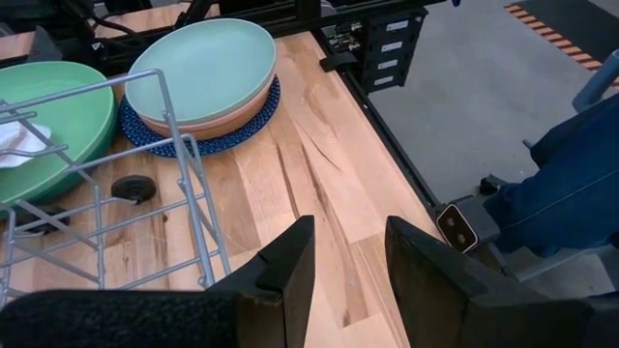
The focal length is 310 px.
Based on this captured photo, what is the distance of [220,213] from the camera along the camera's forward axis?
351 mm

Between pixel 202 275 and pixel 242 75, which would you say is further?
pixel 242 75

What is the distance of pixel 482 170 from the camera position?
1206mm

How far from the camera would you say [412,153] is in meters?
1.26

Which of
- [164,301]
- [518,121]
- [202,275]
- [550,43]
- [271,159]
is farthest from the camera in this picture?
[550,43]

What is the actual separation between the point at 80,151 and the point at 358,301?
1.159 feet

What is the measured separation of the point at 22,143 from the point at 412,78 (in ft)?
4.87

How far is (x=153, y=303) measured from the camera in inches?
1.39

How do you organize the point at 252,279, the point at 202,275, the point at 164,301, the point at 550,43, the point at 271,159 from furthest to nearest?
the point at 550,43, the point at 271,159, the point at 202,275, the point at 252,279, the point at 164,301

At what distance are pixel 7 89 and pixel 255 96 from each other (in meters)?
0.36

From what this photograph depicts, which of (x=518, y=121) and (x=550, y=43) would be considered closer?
(x=518, y=121)

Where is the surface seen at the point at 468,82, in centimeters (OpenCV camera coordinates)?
(74.7, -45.1, 148.6)

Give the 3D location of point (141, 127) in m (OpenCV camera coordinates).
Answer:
(-0.221, -0.065, 0.403)

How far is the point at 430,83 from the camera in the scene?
1486 mm

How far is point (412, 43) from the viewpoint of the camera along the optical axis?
63.5 centimetres

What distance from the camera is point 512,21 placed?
1769 millimetres

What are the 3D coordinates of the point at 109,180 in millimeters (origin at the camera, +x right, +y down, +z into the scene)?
(-245, 4, 375)

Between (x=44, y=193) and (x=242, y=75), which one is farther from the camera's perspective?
(x=242, y=75)

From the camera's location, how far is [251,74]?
406 millimetres

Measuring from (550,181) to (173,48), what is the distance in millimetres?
699

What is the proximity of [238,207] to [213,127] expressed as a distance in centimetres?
9.8

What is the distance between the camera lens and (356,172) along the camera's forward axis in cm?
37.9

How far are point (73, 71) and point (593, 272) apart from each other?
1391 mm
